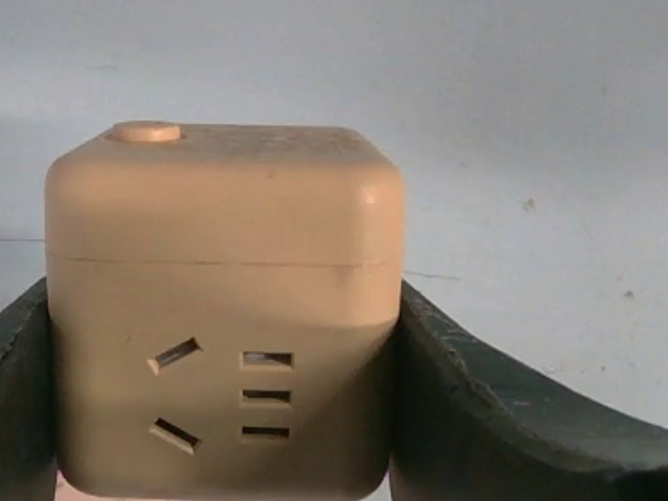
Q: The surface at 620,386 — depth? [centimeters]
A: roughly 26.9 cm
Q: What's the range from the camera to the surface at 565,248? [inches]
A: roughly 10.6 in
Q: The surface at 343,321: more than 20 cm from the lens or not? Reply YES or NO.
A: NO
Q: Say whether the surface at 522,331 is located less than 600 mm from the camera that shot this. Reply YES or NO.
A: YES
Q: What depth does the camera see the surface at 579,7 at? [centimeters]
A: roughly 27.0 cm
